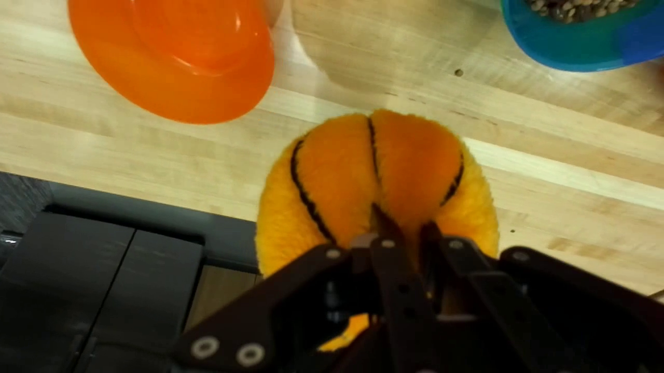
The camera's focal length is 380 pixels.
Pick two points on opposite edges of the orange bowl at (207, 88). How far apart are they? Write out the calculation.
Actual span ≈ 12.1 cm
Opposite edges: (89, 62), (274, 62)
Span in the image = 274 − 89 = 185 px
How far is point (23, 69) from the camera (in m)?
0.307
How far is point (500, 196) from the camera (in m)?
0.395
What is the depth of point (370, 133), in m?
0.182
